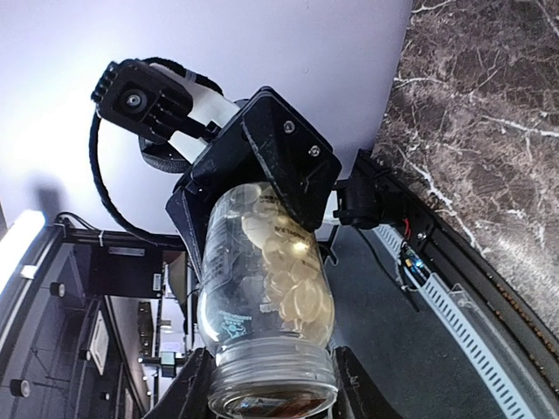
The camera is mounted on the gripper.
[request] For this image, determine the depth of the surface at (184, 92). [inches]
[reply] Roughly 6.0 inches.
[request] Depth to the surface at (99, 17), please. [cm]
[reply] 43.8 centimeters.
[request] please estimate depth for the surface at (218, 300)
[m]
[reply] Roughly 0.091 meters from the viewpoint.
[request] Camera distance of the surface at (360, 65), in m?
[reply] That's 0.589 meters.
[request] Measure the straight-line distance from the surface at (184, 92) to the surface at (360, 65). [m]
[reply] Best guess: 0.562 meters.
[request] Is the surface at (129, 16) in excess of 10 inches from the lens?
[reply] yes
